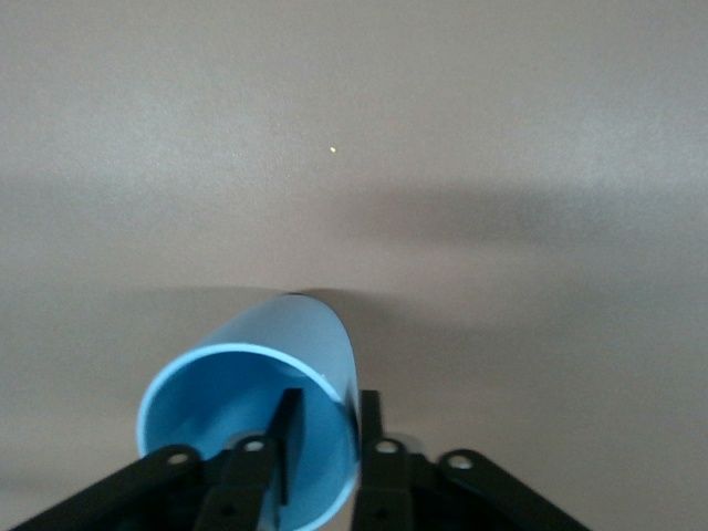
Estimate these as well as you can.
- Along the optical axis, what's the offset from the cup at (249,393) to the surface at (559,505), in inches? Write numbers in words.
- three inches
- what is distance between the cup at (249,393) and the surface at (272,60)
(Unit: inches) Write numbers in words.
- seven inches
- distance the surface at (663,360) and the surface at (645,283)
(Unit: inches) Write numbers in words.
- two inches
- How far back from the lens is the surface at (107,205), in inches? Write numbers in words.
- nine inches
- Give me the depth of the surface at (663,360). (Unit: inches) Write numbers in words.
- ten inches
- camera to the surface at (447,138) distance pls
(Unit: inches) Write numbers in words.
- nine inches
- Does the surface at (272,60) lie beyond 20 inches of the camera?
- no
- How much distance separates the camera from the surface at (645,283), in inches? Write numbers in words.
- ten inches
